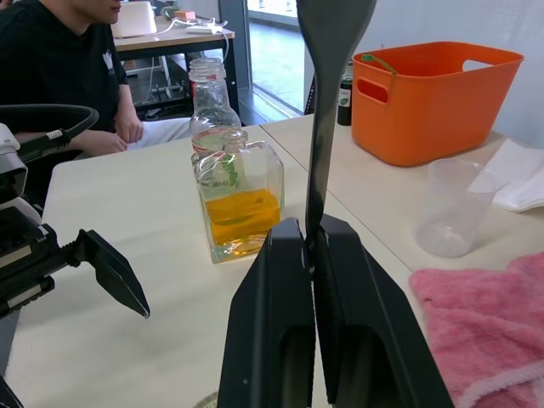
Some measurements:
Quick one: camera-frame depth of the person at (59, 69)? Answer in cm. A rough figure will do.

Depth: 90 cm.

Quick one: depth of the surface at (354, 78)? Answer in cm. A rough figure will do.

About 57 cm.

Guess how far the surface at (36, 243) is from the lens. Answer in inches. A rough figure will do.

Estimated at 8 in.

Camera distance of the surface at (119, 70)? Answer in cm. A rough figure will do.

It's 121 cm away.

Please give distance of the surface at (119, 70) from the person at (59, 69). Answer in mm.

Around 329 mm.

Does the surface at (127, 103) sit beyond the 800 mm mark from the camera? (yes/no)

yes

